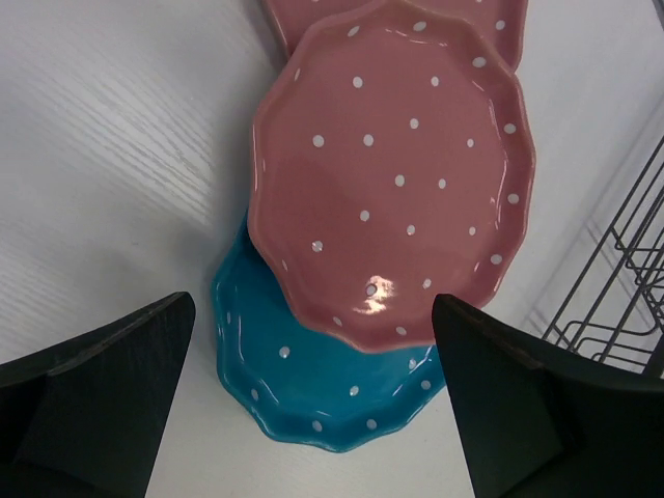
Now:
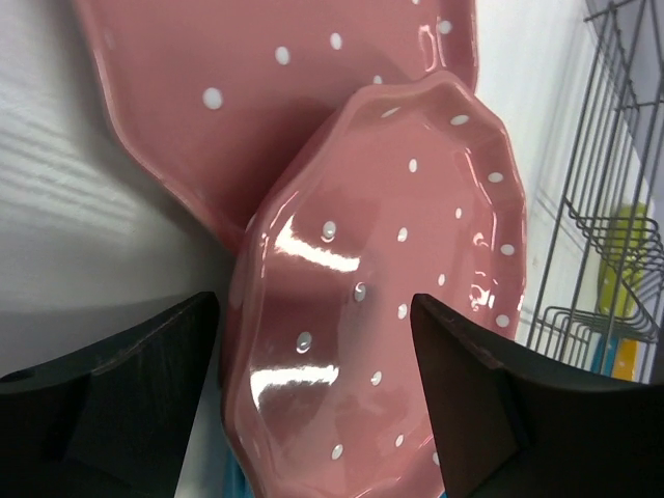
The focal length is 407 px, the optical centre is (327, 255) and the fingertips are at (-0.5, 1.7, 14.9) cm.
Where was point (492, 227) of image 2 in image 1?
[501, 176]
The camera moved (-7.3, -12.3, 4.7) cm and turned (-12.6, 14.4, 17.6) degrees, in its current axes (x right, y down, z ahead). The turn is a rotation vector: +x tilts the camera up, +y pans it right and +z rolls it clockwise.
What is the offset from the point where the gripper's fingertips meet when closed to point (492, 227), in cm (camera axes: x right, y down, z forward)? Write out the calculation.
Match in image 1: (501, 176)
Lens distortion: small
With the camera's turn undone = (501, 176) rotated by (12.6, -14.4, -17.6) degrees = (354, 51)
Shift in y = 51 - 227 = -176 px
Pixels from centre = 51 - 255 = -204 px
Depth = (focal length × move down - pixels from centre × move ahead) / shift = (407 × (-12.3) - (-204) × 4.7) / (-176) = (-5006.1 - (-958.8)) / (-176) = -4047.3 / (-176) = 23.0 cm
Right of the camera = (x - centre x) × depth / focal length = (492 - 327) × 23.0 / 407 = 9.3 cm
Down from the camera = (y - centre y) × depth / focal length = (227 - 255) × 23.0 / 407 = -1.6 cm
Offset = (right, down, depth) - fingertips = (9.3, -1.6, 23.0) - (-0.5, 1.7, 14.9) = (9.8, -3.3, 8.1) cm
Between the fingers? no
